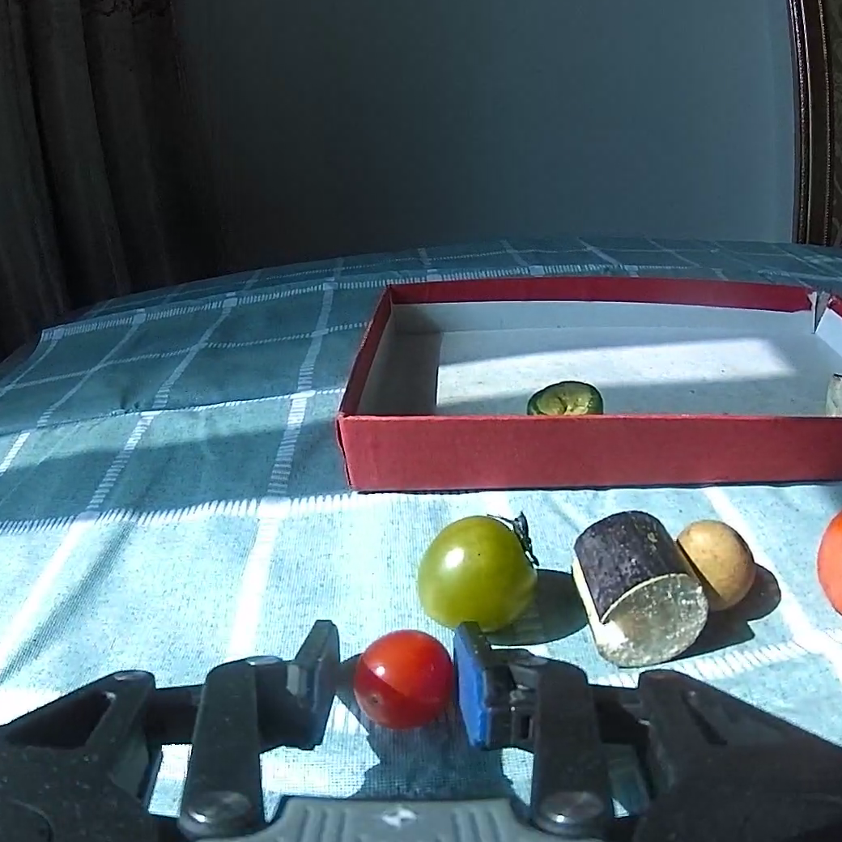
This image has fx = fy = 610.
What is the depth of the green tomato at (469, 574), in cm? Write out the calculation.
Real span ~ 3.4 cm
Edge pixels: (418, 574), (536, 574)
Apparent span = 536 - 418 = 118 px
Distance from the camera = focal length * real span / apparent span = 610 * 3.4 / 118 = 17.6 cm
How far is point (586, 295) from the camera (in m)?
0.368
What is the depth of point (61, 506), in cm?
26.0
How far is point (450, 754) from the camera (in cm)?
14.1
